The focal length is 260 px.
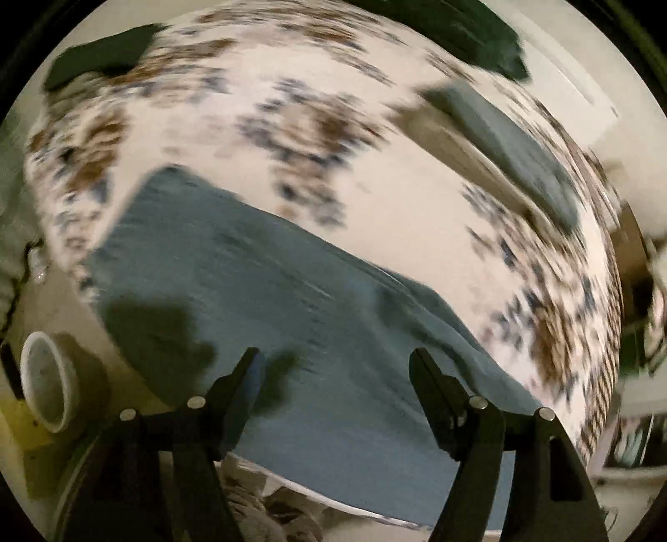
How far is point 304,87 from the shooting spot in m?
0.321

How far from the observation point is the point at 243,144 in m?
0.273

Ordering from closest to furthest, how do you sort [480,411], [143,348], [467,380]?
[480,411], [143,348], [467,380]

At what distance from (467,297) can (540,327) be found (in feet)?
0.535

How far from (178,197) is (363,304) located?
0.235 m

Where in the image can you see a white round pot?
(46, 384)

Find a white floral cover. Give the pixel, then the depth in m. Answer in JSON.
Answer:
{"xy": [317, 75], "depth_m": 0.338}

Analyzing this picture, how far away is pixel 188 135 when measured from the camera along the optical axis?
262mm

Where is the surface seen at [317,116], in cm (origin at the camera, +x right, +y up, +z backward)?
(-2.7, 24.3, -30.8)

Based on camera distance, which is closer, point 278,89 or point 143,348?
point 143,348

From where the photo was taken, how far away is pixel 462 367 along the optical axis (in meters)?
0.253

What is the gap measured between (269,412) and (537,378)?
1.210 ft

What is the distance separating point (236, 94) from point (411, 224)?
331mm

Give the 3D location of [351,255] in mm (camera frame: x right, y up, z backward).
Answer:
(16, 31, -266)

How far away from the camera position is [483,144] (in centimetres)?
28.3

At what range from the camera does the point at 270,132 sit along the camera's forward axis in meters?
0.285

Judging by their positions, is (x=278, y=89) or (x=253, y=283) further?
(x=278, y=89)

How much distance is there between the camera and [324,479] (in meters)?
0.191

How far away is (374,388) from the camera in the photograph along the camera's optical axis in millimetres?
230
